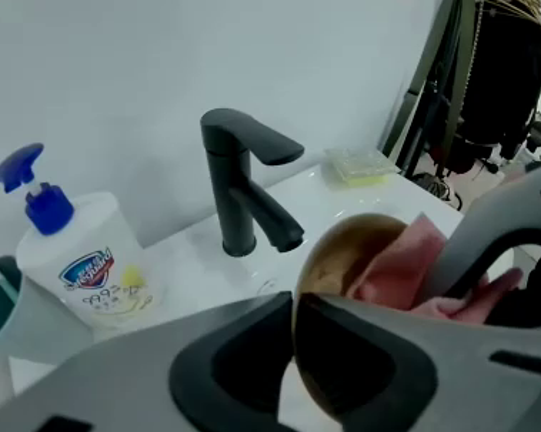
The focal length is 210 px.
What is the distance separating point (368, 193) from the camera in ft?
1.235

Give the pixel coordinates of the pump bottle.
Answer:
(96,267)

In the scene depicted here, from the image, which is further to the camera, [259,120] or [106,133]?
[259,120]

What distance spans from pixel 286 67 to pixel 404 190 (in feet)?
1.059

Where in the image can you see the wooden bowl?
(341,244)

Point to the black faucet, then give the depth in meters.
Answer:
(249, 191), 0.190 meters

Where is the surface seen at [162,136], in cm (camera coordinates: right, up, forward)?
(-12.8, 9.0, 23.0)

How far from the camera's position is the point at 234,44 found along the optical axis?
205 mm

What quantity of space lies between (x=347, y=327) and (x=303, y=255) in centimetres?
22.6

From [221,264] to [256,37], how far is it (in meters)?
0.289

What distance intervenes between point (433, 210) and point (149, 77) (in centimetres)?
48.7

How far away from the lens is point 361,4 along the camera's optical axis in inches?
9.25

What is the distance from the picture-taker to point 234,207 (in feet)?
0.722

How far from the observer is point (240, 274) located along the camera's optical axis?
0.890 feet

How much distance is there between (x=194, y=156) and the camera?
27.0cm

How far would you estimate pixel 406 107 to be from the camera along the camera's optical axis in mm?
463

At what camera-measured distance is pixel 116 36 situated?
139 millimetres

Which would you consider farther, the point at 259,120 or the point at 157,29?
the point at 259,120

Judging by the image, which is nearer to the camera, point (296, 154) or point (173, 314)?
point (296, 154)

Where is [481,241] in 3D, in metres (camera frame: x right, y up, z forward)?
(0.099, -0.015, 0.075)
